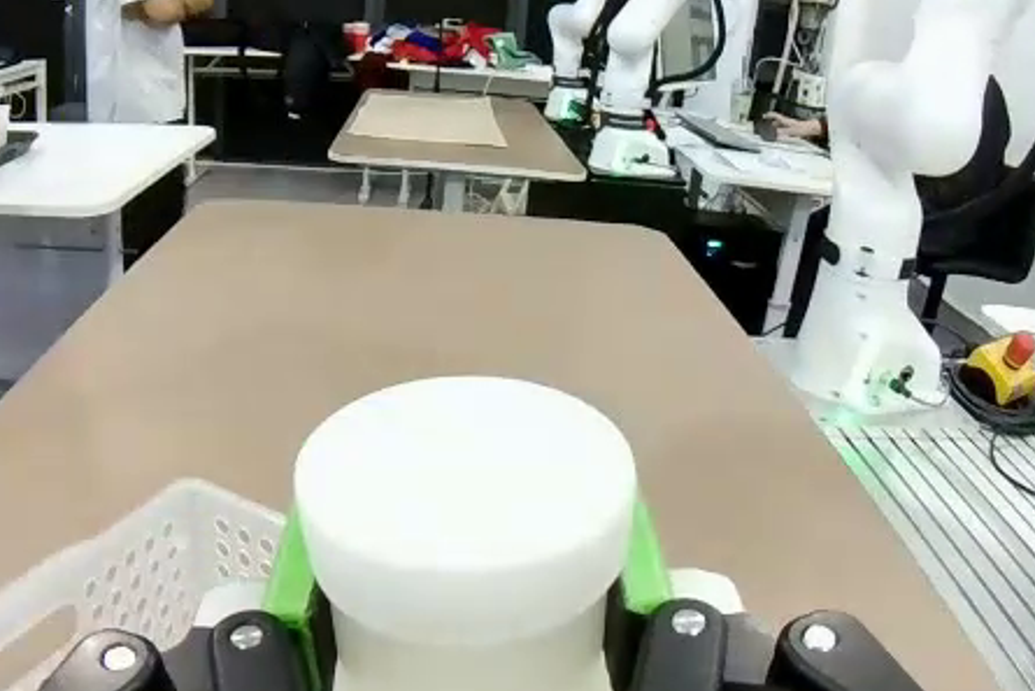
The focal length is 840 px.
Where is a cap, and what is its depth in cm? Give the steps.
Location: (466, 501)
Edges: (298, 511), (633, 511)
Size in pixels = 633 - 298 = 335 px
Actual size ~ 4.4 cm
Depth = focal length * actual size / size in pixels = 840 * 4.4 / 335 = 11.0 cm
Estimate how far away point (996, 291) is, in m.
3.01
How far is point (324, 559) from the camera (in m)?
0.10
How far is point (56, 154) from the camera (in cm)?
126.3
